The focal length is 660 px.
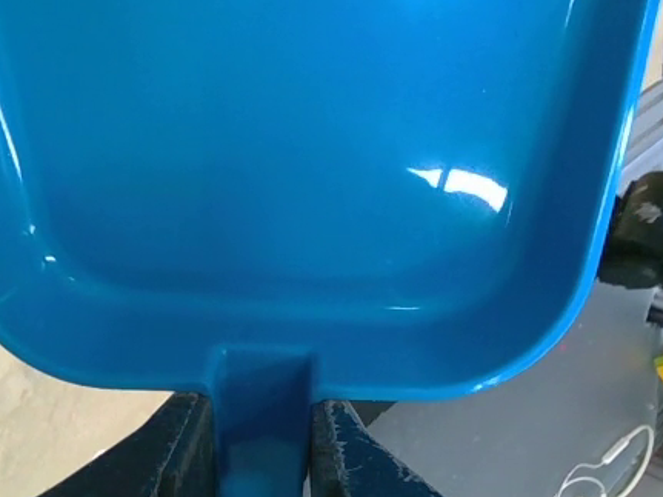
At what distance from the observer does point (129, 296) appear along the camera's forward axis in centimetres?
13.7

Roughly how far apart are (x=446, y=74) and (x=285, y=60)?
1.17 inches

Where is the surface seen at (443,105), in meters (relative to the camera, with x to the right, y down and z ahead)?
(0.021, -0.027, 0.126)

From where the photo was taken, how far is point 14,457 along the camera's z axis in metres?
0.320

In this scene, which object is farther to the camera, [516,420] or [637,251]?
[516,420]

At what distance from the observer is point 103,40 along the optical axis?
0.119 m

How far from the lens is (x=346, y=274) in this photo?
136 millimetres

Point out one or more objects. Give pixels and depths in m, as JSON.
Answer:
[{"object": "pan", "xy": [282, 131], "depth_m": 0.127}]

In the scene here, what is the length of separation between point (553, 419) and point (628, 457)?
0.279 meters

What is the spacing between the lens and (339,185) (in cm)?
13.0

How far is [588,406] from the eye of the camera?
797 millimetres

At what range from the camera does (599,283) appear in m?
0.734

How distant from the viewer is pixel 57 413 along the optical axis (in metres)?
0.331

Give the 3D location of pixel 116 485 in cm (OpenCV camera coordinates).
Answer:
(-2.7, 3.0, 8.1)

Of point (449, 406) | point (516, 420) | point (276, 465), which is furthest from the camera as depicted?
point (516, 420)

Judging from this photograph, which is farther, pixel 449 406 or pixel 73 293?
pixel 449 406

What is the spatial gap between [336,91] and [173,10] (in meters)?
0.033
